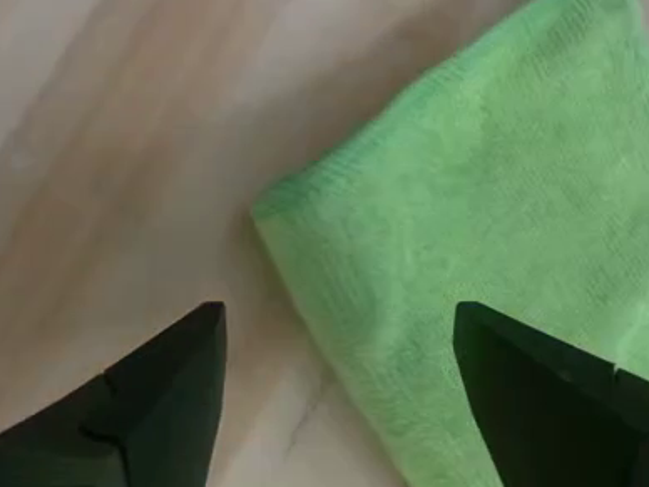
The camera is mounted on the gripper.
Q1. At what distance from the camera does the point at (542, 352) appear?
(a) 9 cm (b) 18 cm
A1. a

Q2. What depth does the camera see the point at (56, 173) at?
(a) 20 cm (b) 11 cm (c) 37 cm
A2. b

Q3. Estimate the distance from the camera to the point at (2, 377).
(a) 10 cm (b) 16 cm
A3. a

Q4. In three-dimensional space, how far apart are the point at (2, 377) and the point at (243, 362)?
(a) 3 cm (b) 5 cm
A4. b

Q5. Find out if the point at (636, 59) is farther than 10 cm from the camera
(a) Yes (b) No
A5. a

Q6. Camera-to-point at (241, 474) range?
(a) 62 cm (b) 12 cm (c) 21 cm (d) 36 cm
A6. b

